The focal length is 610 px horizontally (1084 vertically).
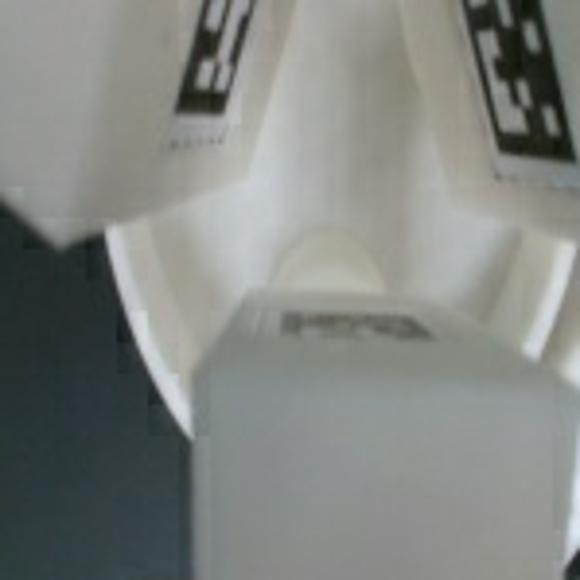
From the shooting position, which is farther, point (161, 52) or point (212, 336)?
point (212, 336)

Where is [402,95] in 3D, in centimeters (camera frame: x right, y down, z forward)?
(2.7, -2.6, 14.4)

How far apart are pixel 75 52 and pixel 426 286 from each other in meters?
0.106

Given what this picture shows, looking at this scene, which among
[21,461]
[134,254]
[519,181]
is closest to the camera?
[519,181]

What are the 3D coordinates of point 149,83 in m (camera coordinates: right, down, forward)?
(-0.016, -0.014, 0.073)

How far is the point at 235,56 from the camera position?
9.8cm

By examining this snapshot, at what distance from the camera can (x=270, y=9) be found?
0.351 feet

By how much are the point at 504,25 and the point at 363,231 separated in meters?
0.064

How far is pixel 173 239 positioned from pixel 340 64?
0.046 m

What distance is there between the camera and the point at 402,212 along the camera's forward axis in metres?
0.149

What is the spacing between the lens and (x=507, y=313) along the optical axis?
14.2 cm

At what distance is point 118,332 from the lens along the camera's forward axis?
0.527ft

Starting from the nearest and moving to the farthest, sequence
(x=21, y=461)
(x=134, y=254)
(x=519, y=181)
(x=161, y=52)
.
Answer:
1. (x=161, y=52)
2. (x=519, y=181)
3. (x=134, y=254)
4. (x=21, y=461)

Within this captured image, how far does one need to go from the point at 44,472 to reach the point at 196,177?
9.4 centimetres

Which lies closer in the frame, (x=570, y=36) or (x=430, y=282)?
(x=570, y=36)

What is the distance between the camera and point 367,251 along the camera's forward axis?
15.0cm

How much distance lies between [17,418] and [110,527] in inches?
1.15

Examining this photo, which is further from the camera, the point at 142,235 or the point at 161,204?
the point at 142,235

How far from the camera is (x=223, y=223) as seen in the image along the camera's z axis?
5.87 inches

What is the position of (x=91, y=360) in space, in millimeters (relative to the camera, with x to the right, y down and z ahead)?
(-52, 10, 162)

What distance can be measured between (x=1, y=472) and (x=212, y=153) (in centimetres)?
10.0

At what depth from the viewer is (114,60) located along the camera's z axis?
0.064m

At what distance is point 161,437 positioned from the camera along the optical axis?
165mm
